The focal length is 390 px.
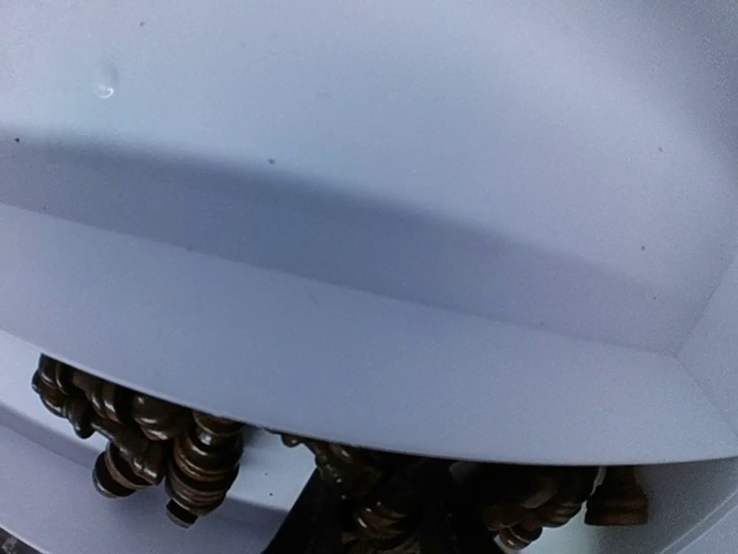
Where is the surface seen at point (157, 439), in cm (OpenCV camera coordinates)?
(-4.8, 3.6, 7.1)

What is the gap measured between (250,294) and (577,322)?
5.9cm

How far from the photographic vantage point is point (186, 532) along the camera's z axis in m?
0.096

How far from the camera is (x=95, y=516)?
9.0 cm

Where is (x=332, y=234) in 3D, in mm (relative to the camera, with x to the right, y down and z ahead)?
(-7, -6, 61)

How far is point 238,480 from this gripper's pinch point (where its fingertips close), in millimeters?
41

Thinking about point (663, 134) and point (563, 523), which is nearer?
point (663, 134)

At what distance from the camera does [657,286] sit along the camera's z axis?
0.065 metres

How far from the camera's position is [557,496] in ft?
0.244

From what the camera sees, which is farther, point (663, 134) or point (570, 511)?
point (570, 511)

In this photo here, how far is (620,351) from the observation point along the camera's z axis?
70 millimetres

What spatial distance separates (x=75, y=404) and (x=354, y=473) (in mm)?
70

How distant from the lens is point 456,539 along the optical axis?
60 mm

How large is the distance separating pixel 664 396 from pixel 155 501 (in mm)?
145

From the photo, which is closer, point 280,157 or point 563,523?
point 280,157

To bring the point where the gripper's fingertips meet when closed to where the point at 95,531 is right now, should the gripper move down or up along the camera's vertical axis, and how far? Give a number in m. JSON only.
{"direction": "down", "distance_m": 0.030}

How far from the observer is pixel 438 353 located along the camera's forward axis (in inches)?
2.31

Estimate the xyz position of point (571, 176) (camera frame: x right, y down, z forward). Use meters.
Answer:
(0.031, -0.015, 0.055)

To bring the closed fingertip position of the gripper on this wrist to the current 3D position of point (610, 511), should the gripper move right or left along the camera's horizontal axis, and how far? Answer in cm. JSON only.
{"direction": "right", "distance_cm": 5.5}

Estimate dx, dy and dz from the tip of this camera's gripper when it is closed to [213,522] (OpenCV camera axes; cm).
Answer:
(-5.4, 2.6, 1.0)

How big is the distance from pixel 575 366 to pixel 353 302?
0.137ft

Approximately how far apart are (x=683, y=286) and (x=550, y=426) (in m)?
0.046

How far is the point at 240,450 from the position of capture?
77mm

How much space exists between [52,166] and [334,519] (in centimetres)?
9.0

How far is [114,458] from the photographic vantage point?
78mm
